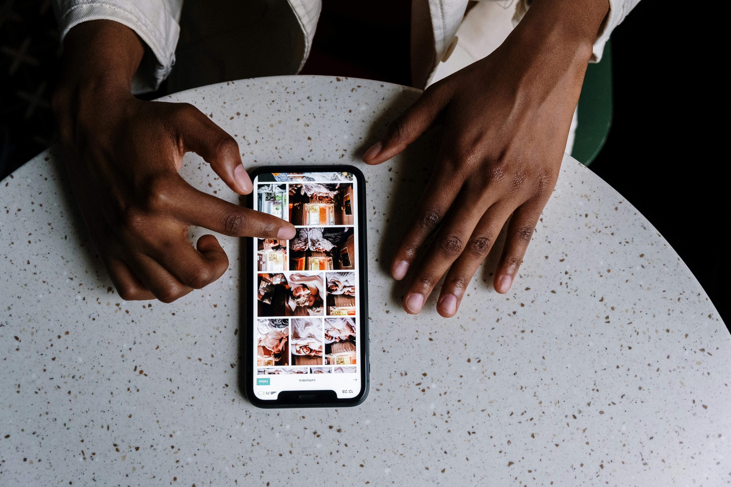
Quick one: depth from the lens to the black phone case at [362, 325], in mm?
311mm
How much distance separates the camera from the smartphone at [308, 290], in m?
0.311m
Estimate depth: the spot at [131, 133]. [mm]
297mm
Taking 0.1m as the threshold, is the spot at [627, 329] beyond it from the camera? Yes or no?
yes
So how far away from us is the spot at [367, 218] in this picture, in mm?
325mm
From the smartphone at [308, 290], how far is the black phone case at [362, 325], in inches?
1.6in
